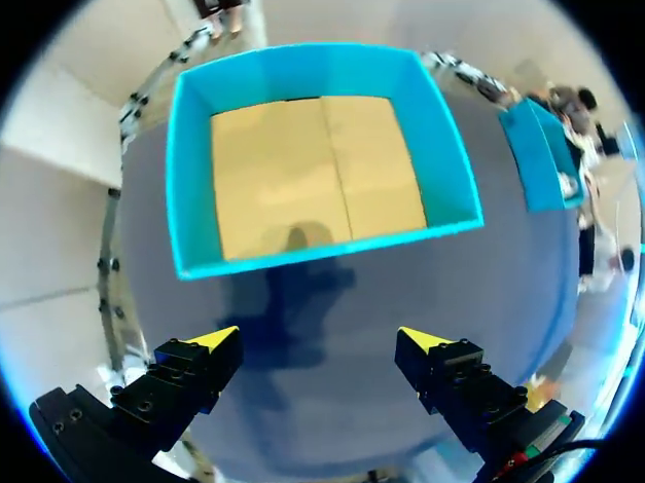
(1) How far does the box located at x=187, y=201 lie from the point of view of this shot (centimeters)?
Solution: 22.8 centimeters
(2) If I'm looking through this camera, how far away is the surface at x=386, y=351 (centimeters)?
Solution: 35.4 centimeters
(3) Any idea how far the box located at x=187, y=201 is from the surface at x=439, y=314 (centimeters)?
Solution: 46.3 centimeters
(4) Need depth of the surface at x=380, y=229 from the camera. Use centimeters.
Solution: 35.4 centimeters
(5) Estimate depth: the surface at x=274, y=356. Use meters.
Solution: 0.334 meters
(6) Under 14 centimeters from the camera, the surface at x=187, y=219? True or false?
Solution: false
